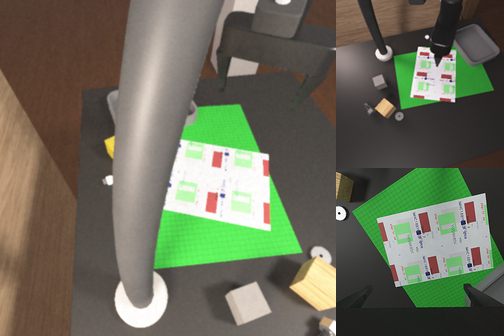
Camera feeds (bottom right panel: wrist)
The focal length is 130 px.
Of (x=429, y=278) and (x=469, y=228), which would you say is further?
(x=429, y=278)

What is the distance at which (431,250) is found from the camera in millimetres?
384

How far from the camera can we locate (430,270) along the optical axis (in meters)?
0.396

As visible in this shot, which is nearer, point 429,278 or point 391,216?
point 391,216

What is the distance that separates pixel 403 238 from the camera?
1.242 feet

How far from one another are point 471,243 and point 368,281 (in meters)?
0.326

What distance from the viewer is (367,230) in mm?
376

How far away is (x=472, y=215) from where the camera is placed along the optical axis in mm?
361

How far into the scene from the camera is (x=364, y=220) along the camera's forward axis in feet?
1.215

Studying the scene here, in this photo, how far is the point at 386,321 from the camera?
2.55 inches

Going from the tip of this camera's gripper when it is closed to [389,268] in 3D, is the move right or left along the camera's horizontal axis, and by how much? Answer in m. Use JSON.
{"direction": "left", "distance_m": 0.090}

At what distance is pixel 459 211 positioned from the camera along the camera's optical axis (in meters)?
0.360

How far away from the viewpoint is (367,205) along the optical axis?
0.362m

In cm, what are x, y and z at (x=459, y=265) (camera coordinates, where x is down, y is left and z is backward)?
(3.8, -11.6, -39.1)

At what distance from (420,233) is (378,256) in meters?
0.141

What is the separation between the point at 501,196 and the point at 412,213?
9.35 inches

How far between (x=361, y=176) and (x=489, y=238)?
1.258ft

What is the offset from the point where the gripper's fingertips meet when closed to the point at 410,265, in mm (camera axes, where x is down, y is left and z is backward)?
(-2, 24, -238)

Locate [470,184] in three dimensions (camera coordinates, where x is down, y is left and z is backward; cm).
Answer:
(-17.5, -13.0, -34.6)

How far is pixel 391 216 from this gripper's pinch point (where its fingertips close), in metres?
0.262

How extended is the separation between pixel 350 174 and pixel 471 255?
1.285ft

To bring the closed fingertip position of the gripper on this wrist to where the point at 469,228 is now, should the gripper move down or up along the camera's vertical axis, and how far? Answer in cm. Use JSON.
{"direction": "up", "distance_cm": 10.5}

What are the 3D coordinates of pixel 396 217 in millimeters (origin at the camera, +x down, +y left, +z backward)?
(-94, 65, -367)

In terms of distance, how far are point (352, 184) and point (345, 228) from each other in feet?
0.391
